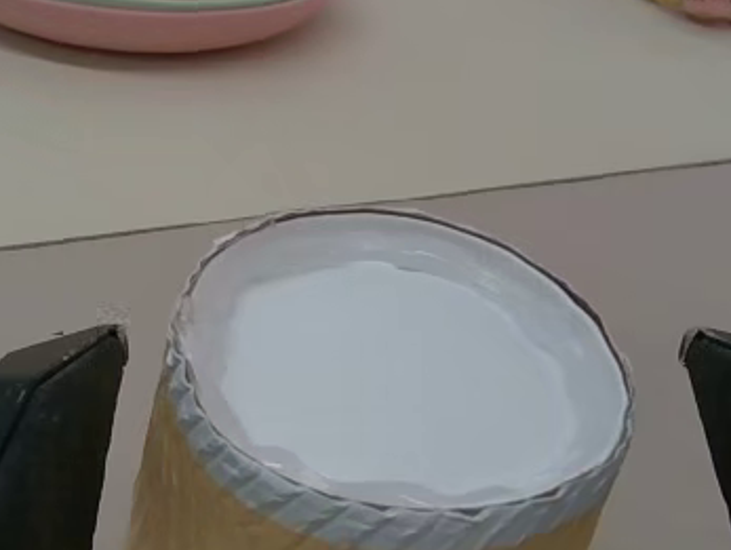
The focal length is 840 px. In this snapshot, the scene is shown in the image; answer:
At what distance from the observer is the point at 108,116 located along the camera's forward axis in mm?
296

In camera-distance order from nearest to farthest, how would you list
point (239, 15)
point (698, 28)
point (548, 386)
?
point (548, 386), point (239, 15), point (698, 28)

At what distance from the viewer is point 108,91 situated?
310mm

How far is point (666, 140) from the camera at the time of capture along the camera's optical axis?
363 mm

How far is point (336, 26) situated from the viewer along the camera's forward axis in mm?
398

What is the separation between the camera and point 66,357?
0.292 feet

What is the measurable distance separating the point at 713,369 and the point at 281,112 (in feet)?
0.807

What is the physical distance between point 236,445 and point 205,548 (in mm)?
16

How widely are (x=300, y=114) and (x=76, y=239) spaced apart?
0.113 metres

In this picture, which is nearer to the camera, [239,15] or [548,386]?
[548,386]

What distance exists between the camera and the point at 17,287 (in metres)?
0.218

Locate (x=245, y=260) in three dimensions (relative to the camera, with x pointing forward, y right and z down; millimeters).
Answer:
(106, -15, -2)

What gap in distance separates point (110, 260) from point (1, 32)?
0.157 meters

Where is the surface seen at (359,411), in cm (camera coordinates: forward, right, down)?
(8.9, -0.1, 1.5)

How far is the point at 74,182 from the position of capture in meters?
0.261

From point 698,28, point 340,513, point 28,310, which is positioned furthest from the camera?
point 698,28

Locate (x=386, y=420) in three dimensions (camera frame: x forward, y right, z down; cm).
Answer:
(8.9, 0.2, 1.6)

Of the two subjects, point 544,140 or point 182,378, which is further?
point 544,140

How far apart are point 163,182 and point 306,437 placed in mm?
200

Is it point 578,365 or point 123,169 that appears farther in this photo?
point 123,169

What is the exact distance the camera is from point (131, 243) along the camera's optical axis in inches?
9.50

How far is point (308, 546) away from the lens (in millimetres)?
81
